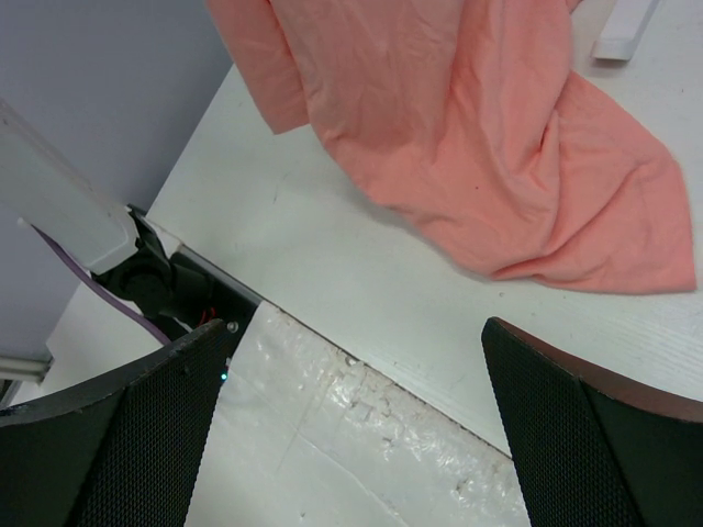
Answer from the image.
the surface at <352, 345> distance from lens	17.1 inches
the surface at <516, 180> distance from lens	14.7 inches
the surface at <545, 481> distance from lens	4.1 inches
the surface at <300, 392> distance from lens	17.4 inches
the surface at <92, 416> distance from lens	3.0 inches
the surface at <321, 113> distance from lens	15.5 inches
